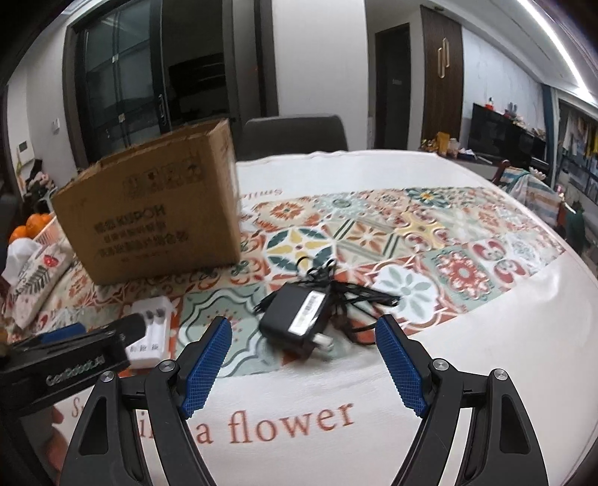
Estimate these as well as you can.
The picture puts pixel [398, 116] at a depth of 249 centimetres.
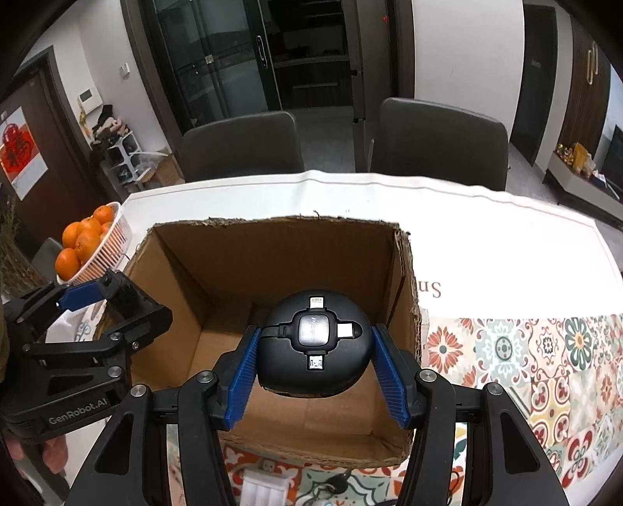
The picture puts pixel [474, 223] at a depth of 34 centimetres.
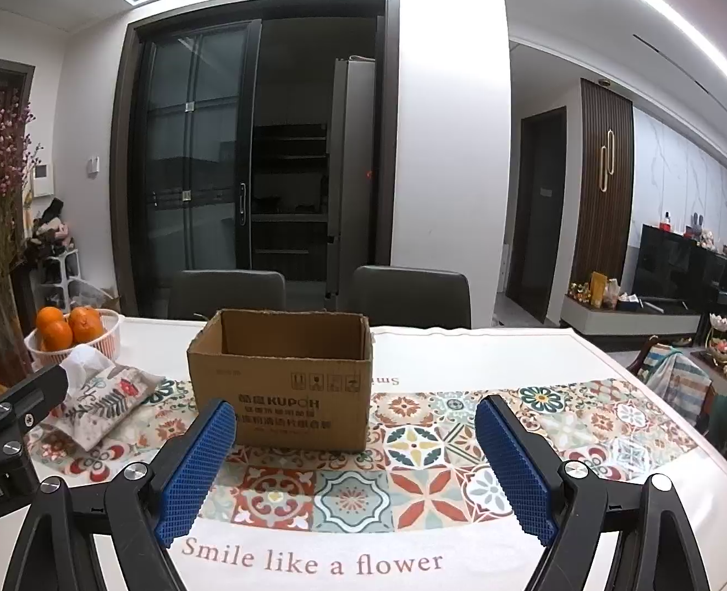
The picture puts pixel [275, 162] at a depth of 331 centimetres.
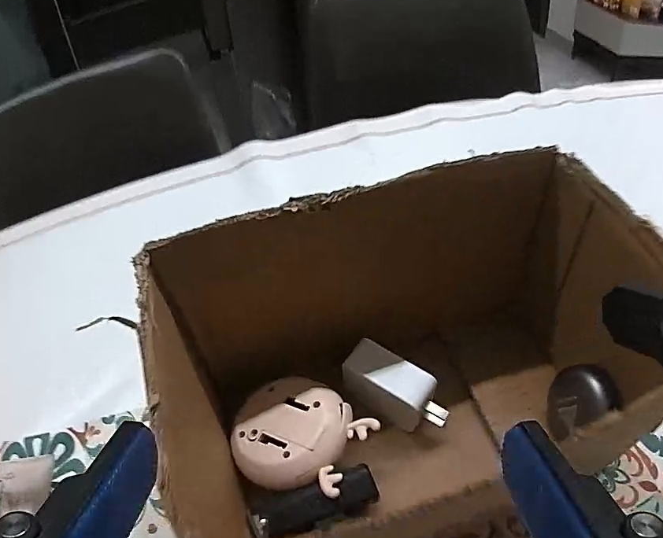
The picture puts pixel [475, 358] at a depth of 31 centimetres.
